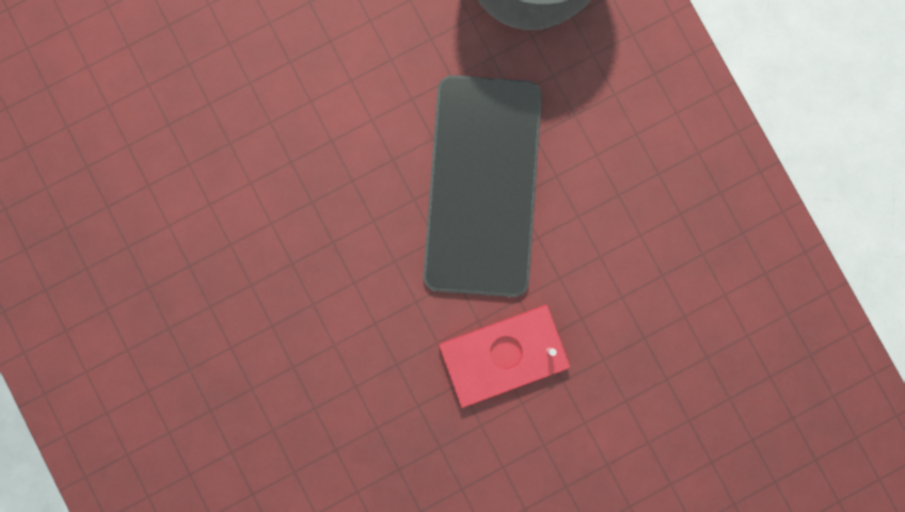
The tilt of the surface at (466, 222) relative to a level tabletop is 0 degrees.
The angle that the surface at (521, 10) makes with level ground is 88 degrees.
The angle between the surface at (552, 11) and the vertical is 2 degrees.
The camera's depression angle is 86 degrees.
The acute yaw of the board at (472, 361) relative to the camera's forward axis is 70 degrees.
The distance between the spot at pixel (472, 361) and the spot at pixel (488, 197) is 12 cm.
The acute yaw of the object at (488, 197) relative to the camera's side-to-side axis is 86 degrees.
